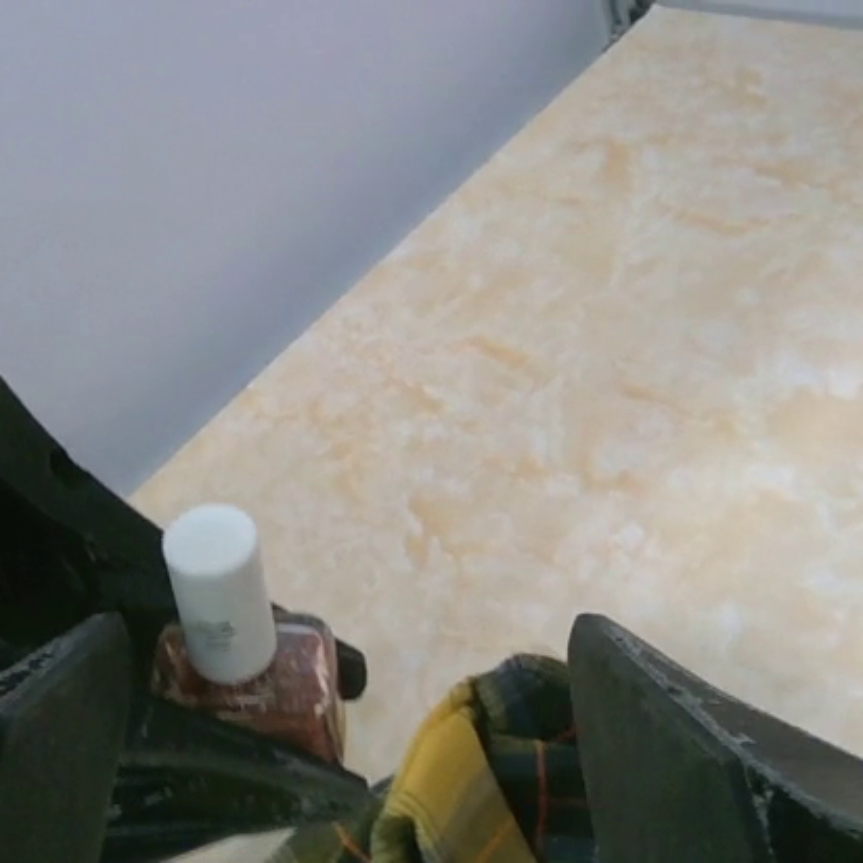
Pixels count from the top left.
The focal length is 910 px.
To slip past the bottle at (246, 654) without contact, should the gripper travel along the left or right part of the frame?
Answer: Right
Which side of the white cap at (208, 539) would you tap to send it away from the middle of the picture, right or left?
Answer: Right
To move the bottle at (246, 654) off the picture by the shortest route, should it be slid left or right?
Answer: Left
